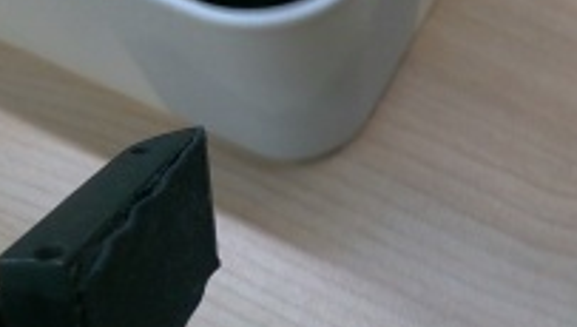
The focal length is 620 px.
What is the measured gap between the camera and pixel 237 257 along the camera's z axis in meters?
0.186

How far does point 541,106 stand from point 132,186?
6.02 inches

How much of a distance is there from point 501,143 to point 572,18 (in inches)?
2.41

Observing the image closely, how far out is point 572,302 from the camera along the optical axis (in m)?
0.163

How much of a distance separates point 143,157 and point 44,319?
27 millimetres

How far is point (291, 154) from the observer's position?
0.184 meters

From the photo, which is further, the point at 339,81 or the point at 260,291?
the point at 260,291

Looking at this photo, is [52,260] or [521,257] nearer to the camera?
[52,260]

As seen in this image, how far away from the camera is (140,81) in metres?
0.180

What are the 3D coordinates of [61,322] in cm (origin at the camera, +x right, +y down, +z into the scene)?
(-2.2, 1.6, 6.7)

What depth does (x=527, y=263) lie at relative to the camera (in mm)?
171

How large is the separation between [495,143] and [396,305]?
6.0 centimetres

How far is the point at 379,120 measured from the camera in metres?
0.199

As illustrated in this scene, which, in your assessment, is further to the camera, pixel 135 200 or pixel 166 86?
pixel 166 86

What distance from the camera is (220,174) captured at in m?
0.199

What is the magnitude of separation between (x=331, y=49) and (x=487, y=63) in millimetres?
86

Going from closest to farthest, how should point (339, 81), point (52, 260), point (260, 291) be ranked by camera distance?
point (52, 260)
point (339, 81)
point (260, 291)

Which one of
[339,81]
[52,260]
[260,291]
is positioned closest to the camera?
[52,260]

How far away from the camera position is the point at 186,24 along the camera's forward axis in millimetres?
134

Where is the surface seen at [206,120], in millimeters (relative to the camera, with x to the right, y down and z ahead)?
(-23, -12, 184)

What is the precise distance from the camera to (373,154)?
194mm

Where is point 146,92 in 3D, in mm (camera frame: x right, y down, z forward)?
(-40, -21, 187)
